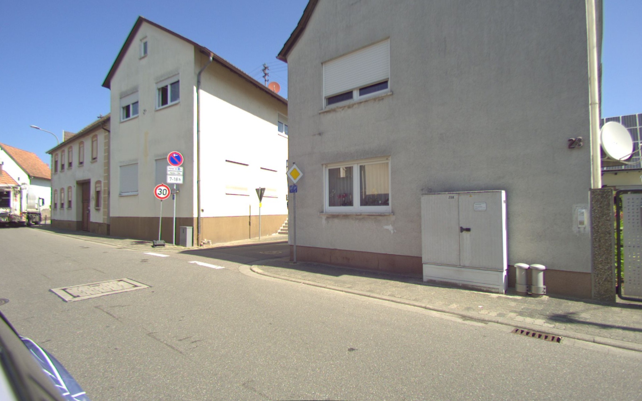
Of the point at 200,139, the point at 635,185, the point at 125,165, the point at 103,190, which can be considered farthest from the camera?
the point at 103,190

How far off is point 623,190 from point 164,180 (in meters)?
15.2

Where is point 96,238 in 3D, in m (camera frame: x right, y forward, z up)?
(-11.34, 17.21, -1.98)

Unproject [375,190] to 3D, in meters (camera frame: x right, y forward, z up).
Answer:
(1.46, 8.18, 0.22)

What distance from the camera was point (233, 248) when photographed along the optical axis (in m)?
13.8

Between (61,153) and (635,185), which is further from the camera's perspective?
(61,153)

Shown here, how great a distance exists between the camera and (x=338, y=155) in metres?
8.50

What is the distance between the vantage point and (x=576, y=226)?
210 inches

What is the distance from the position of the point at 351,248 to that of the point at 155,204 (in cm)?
1070

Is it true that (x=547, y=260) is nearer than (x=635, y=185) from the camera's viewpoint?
No

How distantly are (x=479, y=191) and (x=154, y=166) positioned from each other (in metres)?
14.0

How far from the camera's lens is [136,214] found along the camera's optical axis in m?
16.0

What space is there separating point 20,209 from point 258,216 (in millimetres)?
22469

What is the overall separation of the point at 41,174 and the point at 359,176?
52.4 metres

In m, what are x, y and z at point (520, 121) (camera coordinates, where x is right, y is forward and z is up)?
(3.58, 5.84, 1.33)

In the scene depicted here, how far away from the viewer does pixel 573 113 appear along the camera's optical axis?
537cm

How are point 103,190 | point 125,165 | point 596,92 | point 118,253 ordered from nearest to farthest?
point 596,92 → point 118,253 → point 125,165 → point 103,190

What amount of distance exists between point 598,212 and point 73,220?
89.7 feet

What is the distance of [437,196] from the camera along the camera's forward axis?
643cm

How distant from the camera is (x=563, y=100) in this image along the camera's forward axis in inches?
215

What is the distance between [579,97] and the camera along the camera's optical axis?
5310mm

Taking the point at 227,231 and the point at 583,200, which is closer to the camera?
the point at 583,200

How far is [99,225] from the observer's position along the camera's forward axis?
746 inches
